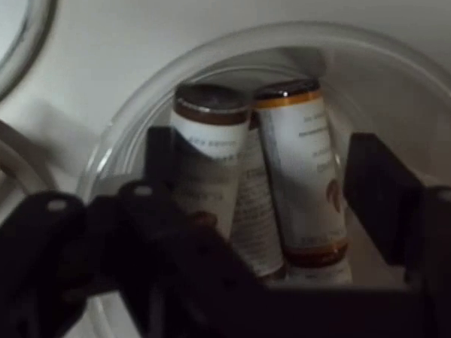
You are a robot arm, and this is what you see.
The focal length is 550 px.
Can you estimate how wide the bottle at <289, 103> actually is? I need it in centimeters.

2.1 centimeters

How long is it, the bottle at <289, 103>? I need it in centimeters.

6.0 centimeters

